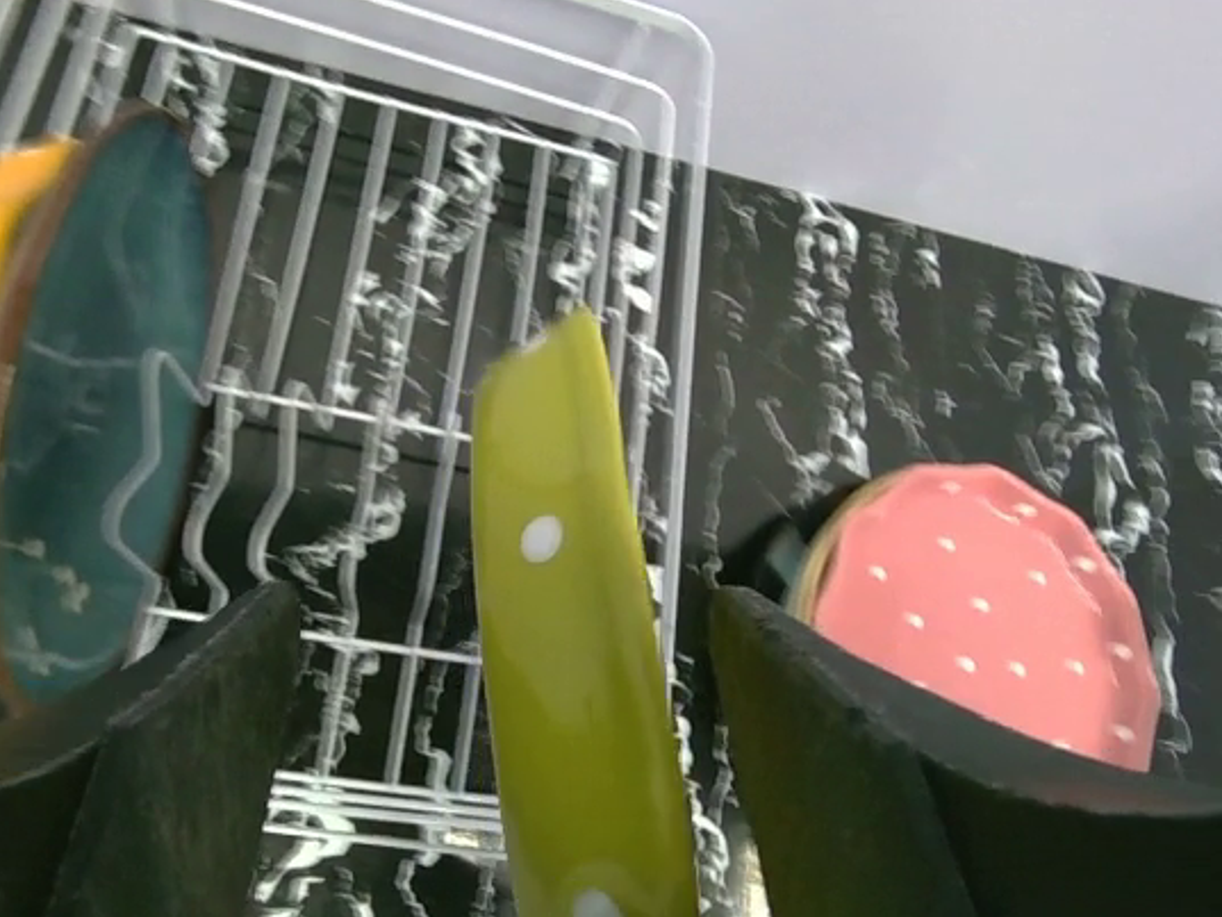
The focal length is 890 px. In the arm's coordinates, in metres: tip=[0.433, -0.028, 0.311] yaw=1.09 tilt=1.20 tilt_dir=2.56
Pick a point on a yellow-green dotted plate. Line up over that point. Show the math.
Yellow-green dotted plate: at (592, 797)
Going straight down, the gripper lands at: (510, 603)
Offset right in the image ≈ 0.006 m
Offset up in the image ≈ -0.031 m
Image right, in the arm's axes = (cos(yaw), sin(yaw)) = (cos(1.09), sin(1.09)) = (0.462, 0.887)
Image up, in the arm's axes = (-sin(yaw), cos(yaw)) = (-0.887, 0.462)
Move = offset right × image right + offset up × image up = 0.006 × (0.462, 0.887) + (-0.031) × (-0.887, 0.462) = (0.030, -0.009) m
Target = tip + move = (0.433, -0.028) + (0.030, -0.009) = (0.463, -0.037) m
Distance to move = √(0.030² + (-0.009)²) = 0.031 m
Lined up before moving (within 0.02 m)? 0.031 ≥ 0.02, so no
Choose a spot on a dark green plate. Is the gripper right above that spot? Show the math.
Dark green plate: at (71, 394)
Going straight down, the gripper lands at: (510, 603)
Offset right in the image ≈ -0.112 m
Offset up in the image ≈ 0.094 m
Image right, in the arm's axes = (cos(yaw), sin(yaw)) = (cos(1.09), sin(1.09)) = (0.462, 0.887)
Image up, in the arm's axes = (-sin(yaw), cos(yaw)) = (-0.887, 0.462)
Move = offset right × image right + offset up × image up = -0.112 × (0.462, 0.887) + 0.094 × (-0.887, 0.462) = (-0.135, -0.056) m
Target = tip + move = (0.433, -0.028) + (-0.135, -0.056) = (0.298, -0.084) m
Distance to move = √((-0.135)² + (-0.056)²) = 0.146 m
Lined up (within 0.02 m)? 0.146 ≥ 0.02, so no
